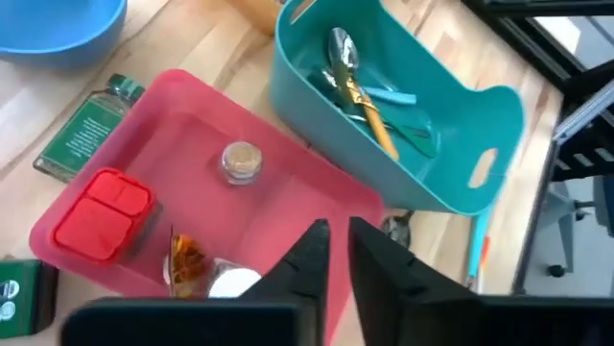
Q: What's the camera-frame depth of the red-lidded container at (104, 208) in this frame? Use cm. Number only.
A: 22.4
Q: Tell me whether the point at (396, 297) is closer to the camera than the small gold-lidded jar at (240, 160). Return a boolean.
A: True
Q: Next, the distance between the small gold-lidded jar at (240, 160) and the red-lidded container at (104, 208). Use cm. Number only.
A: 11.4
